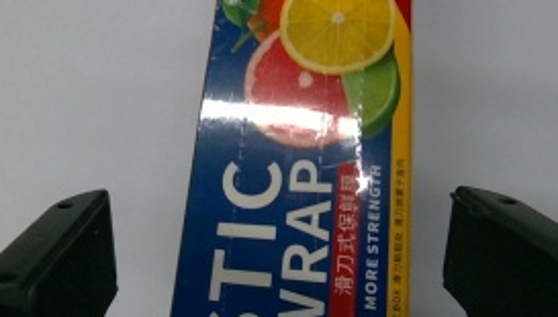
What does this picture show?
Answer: A blue box of plastic wrap with fruit printed on it lies on a plain pale surface, between two black gripper fingers.
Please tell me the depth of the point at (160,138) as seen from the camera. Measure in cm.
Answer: 17.4 cm
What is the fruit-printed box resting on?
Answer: It is resting on a plain, pale grey-white surface.
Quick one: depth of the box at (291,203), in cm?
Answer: 10.2 cm
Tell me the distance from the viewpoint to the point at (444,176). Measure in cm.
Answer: 16.4 cm
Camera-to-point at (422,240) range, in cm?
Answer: 15.8 cm
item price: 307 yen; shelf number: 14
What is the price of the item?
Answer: The item price is 307 yen.
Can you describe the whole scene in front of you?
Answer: A long, mostly blue box printed with citrus fruit and white lettering lies on a plain greyish-white surface, with a bright glare across it. My two black gripper fingers reach in from the lower left and lower right, one on each side of the box.
